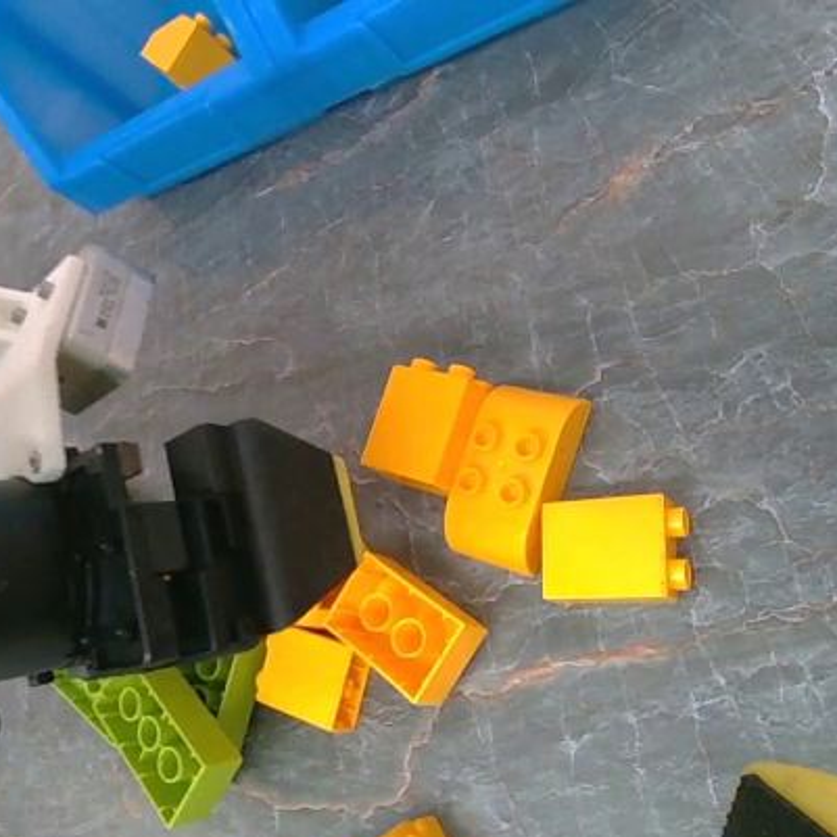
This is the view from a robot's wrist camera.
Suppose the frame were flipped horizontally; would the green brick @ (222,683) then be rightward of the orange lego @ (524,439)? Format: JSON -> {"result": "yes"}
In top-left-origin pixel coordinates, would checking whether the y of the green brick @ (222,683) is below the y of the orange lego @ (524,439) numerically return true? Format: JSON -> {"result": "no"}
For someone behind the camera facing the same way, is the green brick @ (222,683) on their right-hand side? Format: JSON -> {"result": "no"}
